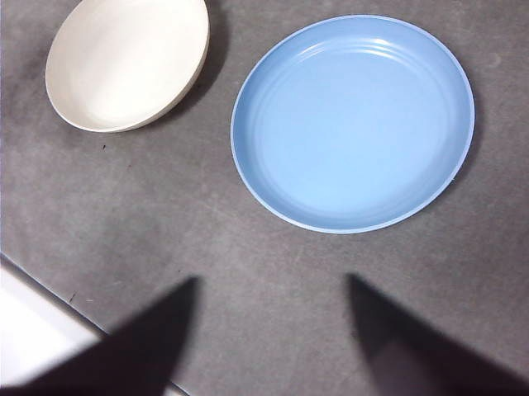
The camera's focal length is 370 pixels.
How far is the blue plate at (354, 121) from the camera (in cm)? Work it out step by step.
Actual span ≈ 20.0 cm
Opposite edges: (231, 124), (474, 124)
Apparent span = 474 - 231 = 243 px
Distance from the camera = focal length * actual span / apparent span = 370 * 20.0 / 243 = 30.5 cm
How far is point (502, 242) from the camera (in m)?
0.28
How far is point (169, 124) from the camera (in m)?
0.39
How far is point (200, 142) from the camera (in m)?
0.38
